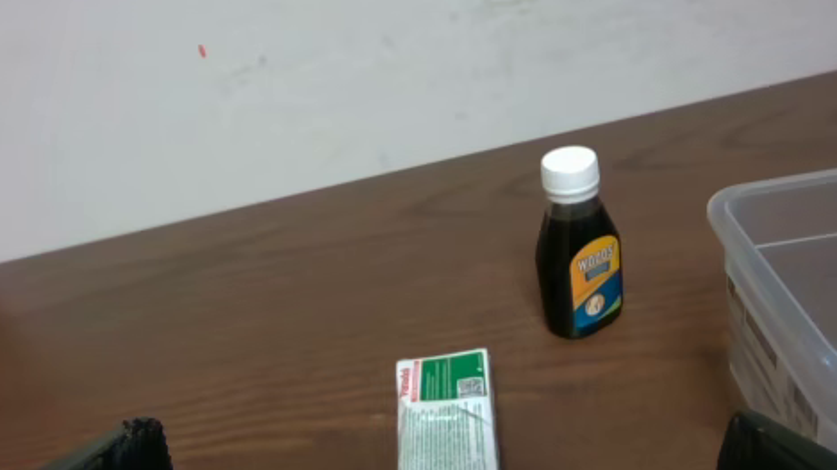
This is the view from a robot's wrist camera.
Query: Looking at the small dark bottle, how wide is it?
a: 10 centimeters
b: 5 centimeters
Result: b
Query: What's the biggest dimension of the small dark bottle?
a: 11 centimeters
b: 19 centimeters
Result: a
